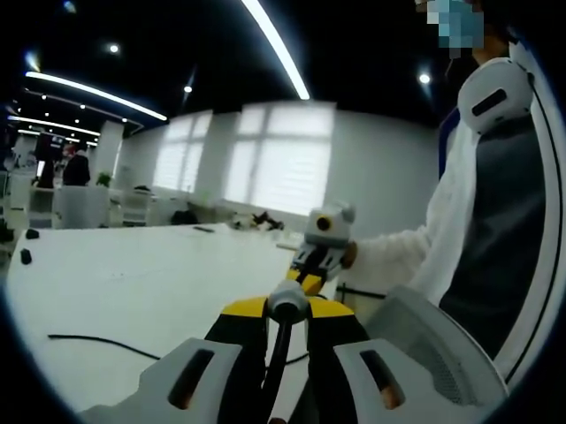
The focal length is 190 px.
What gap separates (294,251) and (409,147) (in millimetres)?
2206

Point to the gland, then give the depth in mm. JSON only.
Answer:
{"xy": [288, 301], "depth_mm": 94}

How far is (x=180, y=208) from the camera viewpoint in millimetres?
1693

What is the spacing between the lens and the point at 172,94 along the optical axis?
2.77 meters

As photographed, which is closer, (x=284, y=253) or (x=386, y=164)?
(x=284, y=253)

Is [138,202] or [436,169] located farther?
[138,202]

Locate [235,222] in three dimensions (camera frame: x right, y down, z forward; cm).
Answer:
(-45.4, 7.6, 165.6)

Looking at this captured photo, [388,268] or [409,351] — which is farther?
[388,268]

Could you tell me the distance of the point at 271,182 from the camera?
2.68 m

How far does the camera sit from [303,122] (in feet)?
8.31

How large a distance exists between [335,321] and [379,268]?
0.32m

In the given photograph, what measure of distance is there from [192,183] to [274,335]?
332.3 centimetres

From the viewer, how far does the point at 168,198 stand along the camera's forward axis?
3299 mm

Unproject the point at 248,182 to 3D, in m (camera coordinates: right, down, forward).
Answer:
(-0.573, -0.478, 2.783)

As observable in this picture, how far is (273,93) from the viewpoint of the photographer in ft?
8.71

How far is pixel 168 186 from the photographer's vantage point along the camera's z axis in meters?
3.31

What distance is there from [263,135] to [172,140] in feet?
7.31

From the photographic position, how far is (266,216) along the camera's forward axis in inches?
77.60
